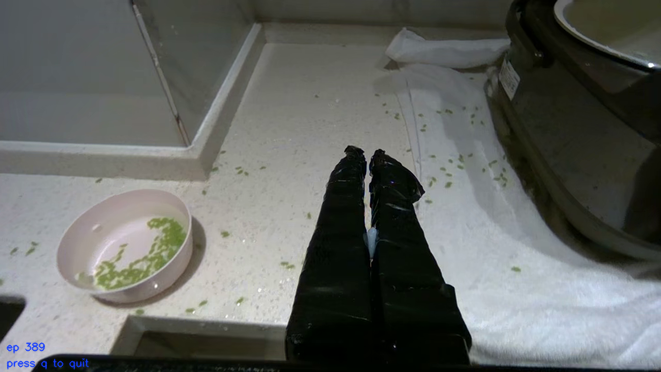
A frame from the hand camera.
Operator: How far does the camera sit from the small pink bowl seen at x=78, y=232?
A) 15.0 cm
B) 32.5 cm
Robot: B)
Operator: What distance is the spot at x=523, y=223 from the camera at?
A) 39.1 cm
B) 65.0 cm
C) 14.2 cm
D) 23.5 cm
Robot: A)
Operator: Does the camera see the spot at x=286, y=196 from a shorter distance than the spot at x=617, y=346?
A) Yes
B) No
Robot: B)
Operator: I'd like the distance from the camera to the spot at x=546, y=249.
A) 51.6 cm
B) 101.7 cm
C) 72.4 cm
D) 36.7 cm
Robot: D)
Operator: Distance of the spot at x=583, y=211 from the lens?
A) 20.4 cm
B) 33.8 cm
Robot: B)
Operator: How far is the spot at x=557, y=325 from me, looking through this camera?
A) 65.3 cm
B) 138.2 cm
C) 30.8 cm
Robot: C)
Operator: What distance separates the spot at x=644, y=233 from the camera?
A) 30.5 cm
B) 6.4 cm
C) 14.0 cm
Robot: A)
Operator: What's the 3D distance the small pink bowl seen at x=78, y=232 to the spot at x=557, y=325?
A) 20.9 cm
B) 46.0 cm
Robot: B)
